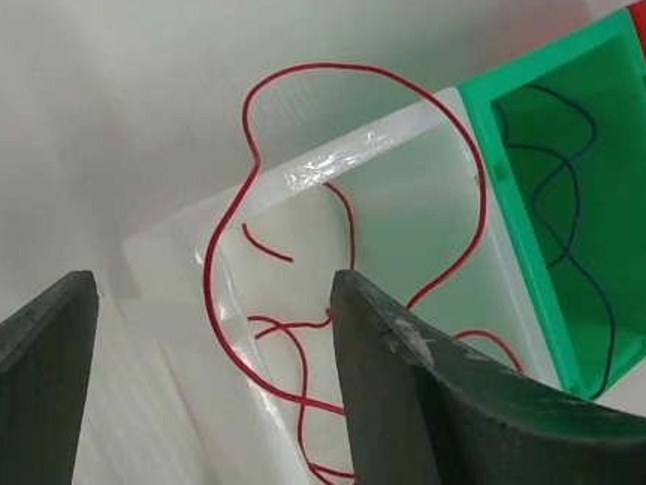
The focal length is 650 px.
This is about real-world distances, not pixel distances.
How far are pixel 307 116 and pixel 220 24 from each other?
0.057 metres

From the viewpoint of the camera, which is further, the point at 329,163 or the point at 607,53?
the point at 607,53

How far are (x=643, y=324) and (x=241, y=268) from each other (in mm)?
211

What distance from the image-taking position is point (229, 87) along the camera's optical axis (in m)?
0.270

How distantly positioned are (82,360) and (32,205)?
113 mm

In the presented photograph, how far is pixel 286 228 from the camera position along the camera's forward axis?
28.4 cm

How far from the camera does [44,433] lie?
0.099 metres

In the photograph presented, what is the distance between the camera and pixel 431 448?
0.083m

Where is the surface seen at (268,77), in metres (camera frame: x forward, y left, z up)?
(0.282, 0.025, 0.073)

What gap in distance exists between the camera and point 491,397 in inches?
3.21

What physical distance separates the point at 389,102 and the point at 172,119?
0.119 meters

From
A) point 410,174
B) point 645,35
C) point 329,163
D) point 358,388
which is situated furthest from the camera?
point 645,35

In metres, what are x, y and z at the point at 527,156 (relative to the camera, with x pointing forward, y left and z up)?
(0.360, -0.106, 0.046)

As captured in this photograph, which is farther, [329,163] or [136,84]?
[136,84]

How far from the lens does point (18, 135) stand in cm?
21.6

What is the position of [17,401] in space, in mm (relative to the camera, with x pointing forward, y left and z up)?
(85, 42, -22)

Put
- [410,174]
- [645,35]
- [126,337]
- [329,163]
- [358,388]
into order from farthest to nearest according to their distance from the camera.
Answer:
[645,35] → [410,174] → [126,337] → [329,163] → [358,388]

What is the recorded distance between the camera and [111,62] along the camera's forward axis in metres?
0.238

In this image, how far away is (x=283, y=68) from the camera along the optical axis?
0.287 m

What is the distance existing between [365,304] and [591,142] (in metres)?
0.245

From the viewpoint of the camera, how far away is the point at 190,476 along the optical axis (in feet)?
0.828

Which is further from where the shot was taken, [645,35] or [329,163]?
[645,35]

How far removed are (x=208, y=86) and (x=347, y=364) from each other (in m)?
0.167
